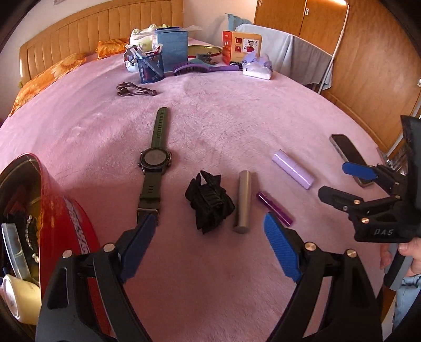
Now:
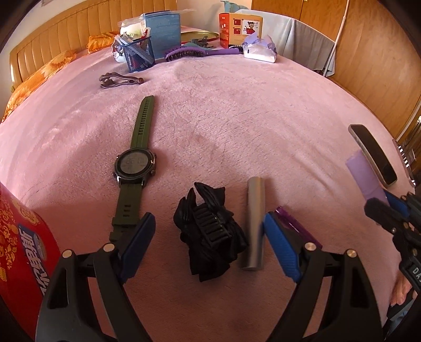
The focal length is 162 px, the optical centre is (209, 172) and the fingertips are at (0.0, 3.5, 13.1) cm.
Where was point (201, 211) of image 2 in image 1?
[204, 187]
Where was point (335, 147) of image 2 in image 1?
[313, 153]
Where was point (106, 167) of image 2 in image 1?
[132, 160]
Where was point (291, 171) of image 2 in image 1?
[272, 169]
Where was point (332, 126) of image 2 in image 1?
[313, 136]
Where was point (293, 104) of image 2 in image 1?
[280, 118]
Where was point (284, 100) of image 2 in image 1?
[272, 115]
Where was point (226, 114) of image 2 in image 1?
[224, 125]
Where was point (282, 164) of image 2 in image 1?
[265, 163]
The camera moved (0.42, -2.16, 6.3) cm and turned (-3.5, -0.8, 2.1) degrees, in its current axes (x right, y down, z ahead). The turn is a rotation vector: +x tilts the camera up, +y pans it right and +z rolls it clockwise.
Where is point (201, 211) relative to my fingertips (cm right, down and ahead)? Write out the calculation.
Match in image 1: (204, 187)
Lens distortion: small
Without the rotation = (204, 187) rotated by (3.5, 0.8, -2.1) degrees = (207, 177)
Parallax in y = 177 − 211 = -34 px
Pixels from centre = 177 − 172 = 5 px
Depth = (focal length × move down − pixels from centre × move ahead) / parallax = (162 × (-2.16) − 5 × 6.3) / (-34) = (-349.92 − 31.5) / (-34) = -381.42 / (-34) = 11.2 cm
Right of the camera = (x − centre x) × depth / focal length = (201 − 209) × 11.2 / 162 = -0.6 cm
Down from the camera = (y − centre y) × depth / focal length = (211 − 172) × 11.2 / 162 = 2.7 cm
From the fingertips = (right, down, depth) − fingertips = (-0.6, 2.7, 11.2) − (0.0, 3.5, 13.1) = (-0.6, -0.8, -1.9) cm
Would the fingertips close on that exact spot? maybe
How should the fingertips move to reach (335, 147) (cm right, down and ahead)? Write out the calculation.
Match in image 1: (313, 153)
Lens distortion: too large to triangulate
Estimated depth ≈ 19.0 cm
Right of the camera ≈ 19.4 cm
Down from the camera ≈ -3.8 cm
From the fingertips = (right, down, depth) − fingertips = (19.4, -3.8, 19.0) − (0.0, 3.5, 13.1) = (19.4, -7.3, 5.9) cm
Would the fingertips close on that exact spot? no
